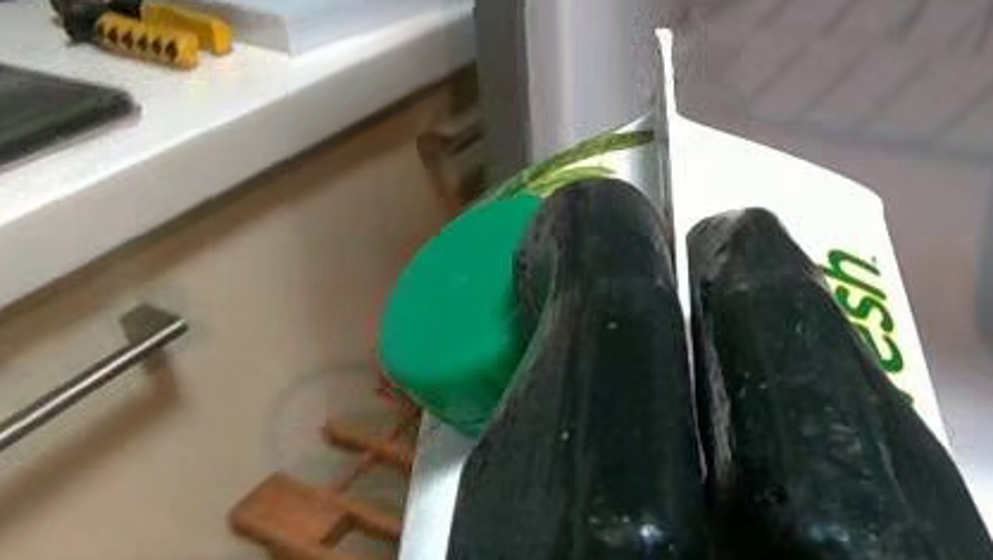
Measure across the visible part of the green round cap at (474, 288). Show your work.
Real size: about 2.8 cm
Edge pixels: (417, 402), (522, 193)
Size in the image = sqrt((522 - 417)^2 + (402 - 193)^2) = 234 px
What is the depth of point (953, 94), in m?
0.460
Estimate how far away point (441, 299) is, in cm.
11.0
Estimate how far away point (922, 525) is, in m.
0.060
